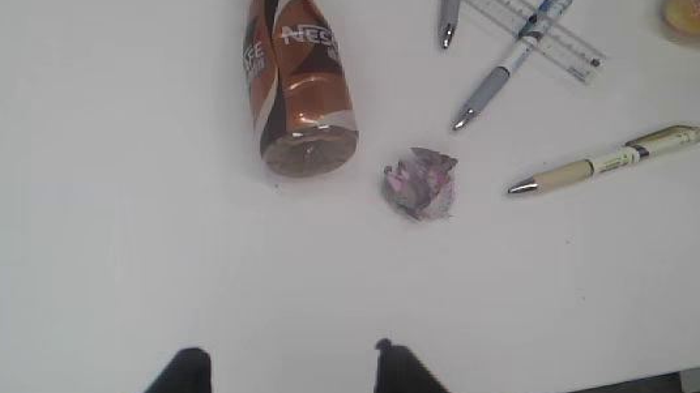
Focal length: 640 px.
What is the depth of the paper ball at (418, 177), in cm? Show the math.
True size: about 4.5 cm
Edge pixels: (414, 219), (421, 148)
Size in pixels = sqrt((421 - 414)^2 + (219 - 148)^2) = 71 px
Depth = focal length * true size / size in pixels = 640 * 4.5 / 71 = 40.6 cm
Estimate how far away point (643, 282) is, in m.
0.386
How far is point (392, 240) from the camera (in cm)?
38.3
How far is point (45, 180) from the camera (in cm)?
37.8
